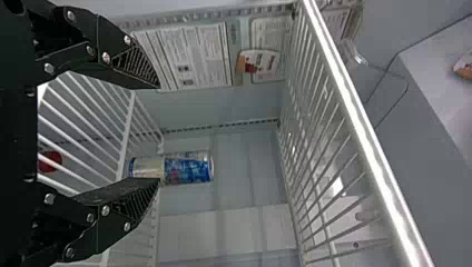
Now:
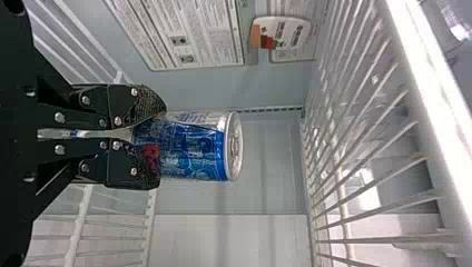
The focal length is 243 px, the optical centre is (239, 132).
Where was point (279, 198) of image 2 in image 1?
[265, 193]
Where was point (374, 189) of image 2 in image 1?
[339, 179]
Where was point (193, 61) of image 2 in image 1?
[192, 84]
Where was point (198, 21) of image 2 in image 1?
[199, 54]
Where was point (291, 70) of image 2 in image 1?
[267, 89]
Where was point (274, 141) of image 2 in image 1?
[257, 148]
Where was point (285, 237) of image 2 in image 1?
[273, 223]
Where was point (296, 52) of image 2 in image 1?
[271, 75]
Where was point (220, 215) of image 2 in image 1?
[216, 211]
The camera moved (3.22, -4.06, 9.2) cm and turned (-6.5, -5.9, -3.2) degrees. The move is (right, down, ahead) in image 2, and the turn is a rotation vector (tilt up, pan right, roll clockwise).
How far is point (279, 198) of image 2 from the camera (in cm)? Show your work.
Same point in image 1: (265, 193)
Lens distortion: small
Corrected for the turn = (265, 193) rotated by (6.5, 5.9, 3.2) degrees = (287, 167)
Shift in y = 167 - 198 = -31 px
Pixels from centre = 167 - 132 = 35 px
Depth = (focal length * move down - pixels from centre * move ahead) / shift = (243 * (-4.06) - 35 * 9.2) / (-31) = (-986.58 - 322) / (-31) = -1308.58 / (-31) = 42.2 cm
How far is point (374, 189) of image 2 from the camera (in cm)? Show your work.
Same point in image 1: (339, 179)
Lens distortion: small
Corrected for the turn = (339, 179) rotated by (6.5, 5.9, 3.2) degrees = (365, 159)
Shift in y = 159 - 189 = -30 px
Pixels from centre = 159 - 132 = 27 px
Depth = (focal length * move down - pixels from centre * move ahead) / shift = (243 * (-4.06) - 27 * 9.2) / (-30) = (-986.58 - 248.4) / (-30) = -1234.98 / (-30) = 41.2 cm
